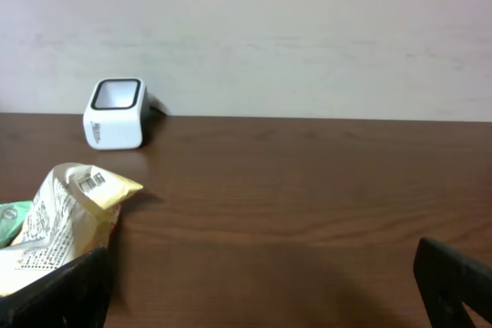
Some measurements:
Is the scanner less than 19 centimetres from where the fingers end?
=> no
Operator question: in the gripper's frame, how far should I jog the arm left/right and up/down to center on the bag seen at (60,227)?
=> 15.8 centimetres to the left / 7.3 centimetres down
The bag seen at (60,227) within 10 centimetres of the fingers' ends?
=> no
